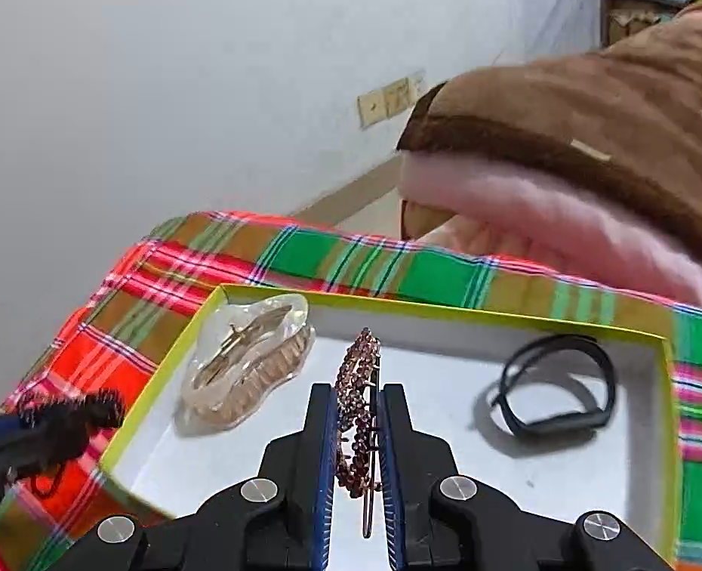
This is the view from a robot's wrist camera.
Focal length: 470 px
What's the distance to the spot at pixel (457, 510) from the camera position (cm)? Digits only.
7.3
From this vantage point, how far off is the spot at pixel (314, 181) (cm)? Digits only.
117.3
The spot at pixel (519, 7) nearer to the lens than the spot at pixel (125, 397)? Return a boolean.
False
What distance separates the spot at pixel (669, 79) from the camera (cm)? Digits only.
45.9
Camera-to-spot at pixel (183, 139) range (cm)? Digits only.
90.8
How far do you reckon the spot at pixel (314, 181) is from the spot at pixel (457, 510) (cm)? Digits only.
114.7
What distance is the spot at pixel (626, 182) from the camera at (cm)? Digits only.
34.7
